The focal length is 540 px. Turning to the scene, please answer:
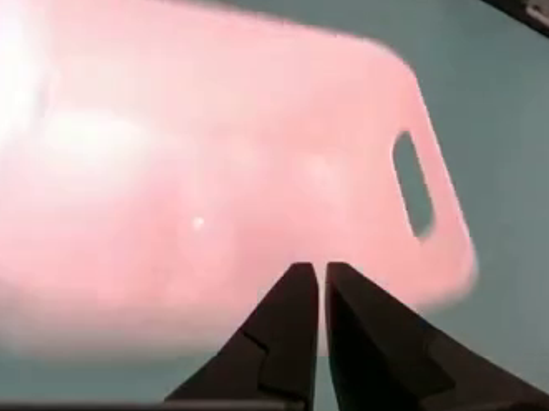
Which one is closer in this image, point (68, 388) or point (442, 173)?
point (68, 388)

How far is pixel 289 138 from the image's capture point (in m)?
0.32

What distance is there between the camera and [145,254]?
0.26 meters

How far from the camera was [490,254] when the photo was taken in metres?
0.33

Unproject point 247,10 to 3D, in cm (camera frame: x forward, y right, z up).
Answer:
(39.1, -1.9, 14.1)

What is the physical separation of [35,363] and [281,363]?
7.08 inches

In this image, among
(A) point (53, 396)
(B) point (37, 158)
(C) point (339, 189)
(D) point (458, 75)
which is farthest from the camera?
(D) point (458, 75)

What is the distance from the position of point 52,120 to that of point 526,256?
0.29m

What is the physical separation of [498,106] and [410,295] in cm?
20.9

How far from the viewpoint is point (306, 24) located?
0.41 m

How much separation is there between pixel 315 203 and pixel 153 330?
0.12 metres

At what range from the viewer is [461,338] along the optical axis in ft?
0.94

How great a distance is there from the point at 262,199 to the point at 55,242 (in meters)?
0.11

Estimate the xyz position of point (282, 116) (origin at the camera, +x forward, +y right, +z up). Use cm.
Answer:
(31.8, 0.5, 5.2)

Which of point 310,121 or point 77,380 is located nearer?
point 77,380

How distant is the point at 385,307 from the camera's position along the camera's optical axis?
84 mm

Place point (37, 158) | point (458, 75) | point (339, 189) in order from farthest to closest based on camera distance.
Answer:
point (458, 75) → point (339, 189) → point (37, 158)

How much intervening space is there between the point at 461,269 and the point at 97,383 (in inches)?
8.19

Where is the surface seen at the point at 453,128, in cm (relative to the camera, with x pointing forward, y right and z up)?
(38.9, 12.9, 5.6)

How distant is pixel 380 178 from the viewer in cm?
33.5

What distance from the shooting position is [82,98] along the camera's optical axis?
291 millimetres

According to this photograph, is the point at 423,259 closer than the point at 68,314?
No

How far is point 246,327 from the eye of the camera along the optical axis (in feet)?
0.25
